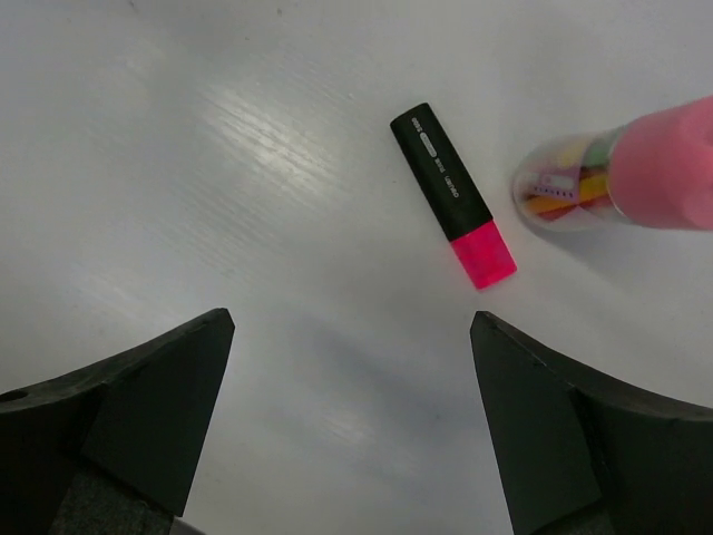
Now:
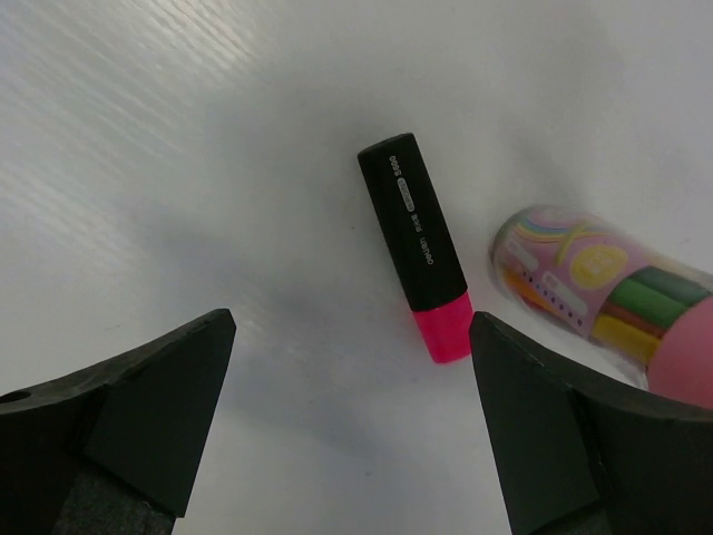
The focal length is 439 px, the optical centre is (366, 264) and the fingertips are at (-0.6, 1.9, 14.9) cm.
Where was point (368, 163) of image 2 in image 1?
[396, 128]
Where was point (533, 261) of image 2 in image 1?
[536, 175]
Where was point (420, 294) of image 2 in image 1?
[452, 223]
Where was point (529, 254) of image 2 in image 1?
[534, 173]
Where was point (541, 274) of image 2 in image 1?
[542, 179]
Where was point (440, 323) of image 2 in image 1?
[474, 248]
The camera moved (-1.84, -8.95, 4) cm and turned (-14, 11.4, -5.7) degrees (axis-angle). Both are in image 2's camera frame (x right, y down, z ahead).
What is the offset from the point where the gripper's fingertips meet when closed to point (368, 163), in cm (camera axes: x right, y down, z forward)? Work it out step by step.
Same point in image 1: (396, 128)
Lens distortion: small
Without the rotation = (396, 128) rotated by (14, -11.4, 5.7) degrees = (327, -3)
Disparity in y = -3 - 163 = -166 px
Pixels from centre = -3 - 264 = -267 px
Depth = (focal length · move down - pixels from centre · move ahead) / disparity = (439 · (-8.95) - (-267) · 4) / (-166) = (-3929.05 - (-1068)) / (-166) = -2861.05 / (-166) = 17.2 cm
Right of the camera = (x - centre x) · depth / focal length = (368 - 366) · 17.2 / 439 = 0.1 cm
Down from the camera = (y - centre y) · depth / focal length = (163 - 264) · 17.2 / 439 = -4.0 cm
Offset = (right, down, depth) - fingertips = (0.1, -4.0, 17.2) - (-0.6, 1.9, 14.9) = (0.7, -5.9, 2.3) cm
Between the fingers? no
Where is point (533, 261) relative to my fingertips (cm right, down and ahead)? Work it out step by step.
Same point in image 1: (536, 175)
Lens distortion: small
Without the rotation = (536, 175) rotated by (14, -11.4, 5.7) degrees = (464, 78)
Disparity in y = 78 - 261 = -183 px
Pixels from centre = 78 - 264 = -186 px
Depth = (focal length · move down - pixels from centre · move ahead) / disparity = (439 · (-8.95) - (-186) · 4) / (-183) = (-3929.05 - (-744)) / (-183) = -3185.05 / (-183) = 17.4 cm
Right of the camera = (x - centre x) · depth / focal length = (533 - 366) · 17.4 / 439 = 6.6 cm
Down from the camera = (y - centre y) · depth / focal length = (261 - 264) · 17.4 / 439 = -0.1 cm
Offset = (right, down, depth) - fingertips = (6.6, -0.1, 17.4) - (-0.6, 1.9, 14.9) = (7.2, -2.0, 2.5) cm
Between the fingers? no
